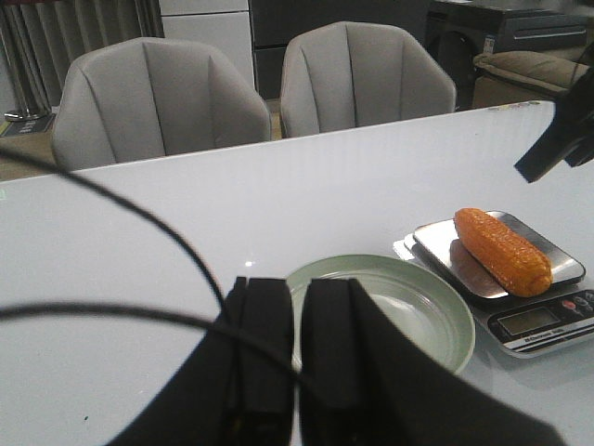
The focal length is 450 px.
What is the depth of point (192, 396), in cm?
6.9
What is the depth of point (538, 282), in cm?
42.1
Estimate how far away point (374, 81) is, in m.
1.263
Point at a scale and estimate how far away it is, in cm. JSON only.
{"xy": [529, 327], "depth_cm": 42.6}
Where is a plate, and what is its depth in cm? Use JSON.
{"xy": [419, 302], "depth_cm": 48.2}
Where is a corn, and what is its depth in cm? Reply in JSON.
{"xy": [518, 265], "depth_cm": 43.1}
